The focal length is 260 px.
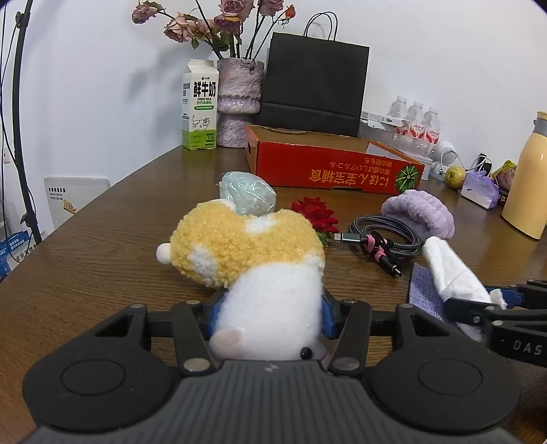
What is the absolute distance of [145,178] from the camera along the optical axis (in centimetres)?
38.9

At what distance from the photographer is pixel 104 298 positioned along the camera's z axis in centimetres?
15.8

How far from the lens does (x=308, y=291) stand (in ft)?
0.383

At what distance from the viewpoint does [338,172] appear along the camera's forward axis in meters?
0.399

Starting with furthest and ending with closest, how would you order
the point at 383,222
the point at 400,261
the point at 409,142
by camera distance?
the point at 409,142
the point at 383,222
the point at 400,261

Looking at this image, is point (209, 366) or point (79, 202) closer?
point (209, 366)

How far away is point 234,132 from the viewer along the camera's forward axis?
617mm

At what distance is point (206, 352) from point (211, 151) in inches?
22.67

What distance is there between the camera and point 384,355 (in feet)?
0.457

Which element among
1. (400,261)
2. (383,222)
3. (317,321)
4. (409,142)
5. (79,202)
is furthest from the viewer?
(79,202)

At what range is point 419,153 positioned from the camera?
0.665m

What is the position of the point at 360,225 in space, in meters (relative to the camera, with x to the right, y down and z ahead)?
(0.109, -0.003, 0.303)

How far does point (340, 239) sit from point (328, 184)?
18.3cm

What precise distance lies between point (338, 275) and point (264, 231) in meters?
0.106

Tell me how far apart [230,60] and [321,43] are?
0.749ft

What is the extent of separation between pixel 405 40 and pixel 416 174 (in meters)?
0.511

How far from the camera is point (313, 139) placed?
0.586m

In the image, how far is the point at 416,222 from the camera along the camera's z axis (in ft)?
0.901

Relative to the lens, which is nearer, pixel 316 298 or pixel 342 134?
pixel 316 298

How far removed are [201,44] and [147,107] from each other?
0.869 feet

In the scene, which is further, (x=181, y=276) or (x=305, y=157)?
(x=305, y=157)

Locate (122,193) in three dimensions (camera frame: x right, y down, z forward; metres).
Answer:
(-0.221, -0.051, 0.328)

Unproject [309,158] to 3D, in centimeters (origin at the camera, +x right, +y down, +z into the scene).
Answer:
(5.7, -10.6, 37.9)
